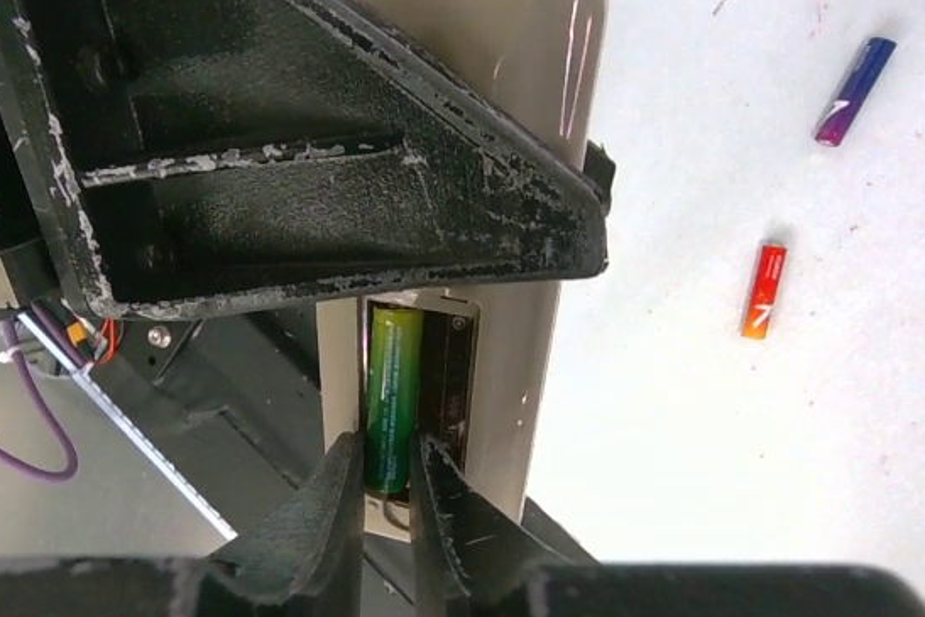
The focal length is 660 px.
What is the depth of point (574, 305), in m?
0.34
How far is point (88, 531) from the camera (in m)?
0.49
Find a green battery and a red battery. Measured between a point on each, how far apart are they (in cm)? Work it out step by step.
Green battery: pixel (393, 325), depth ~ 13.2 cm
Red battery: pixel (773, 257), depth ~ 29.9 cm
Difference across the image ~ 17.9 cm
Depth difference = 29.9 - 13.2 = 16.7 cm
Total distance = sqrt(difference across the image**2 + depth difference**2) = sqrt(17.9**2 + 16.7**2) = 24.5 cm
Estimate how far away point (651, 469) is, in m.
0.34
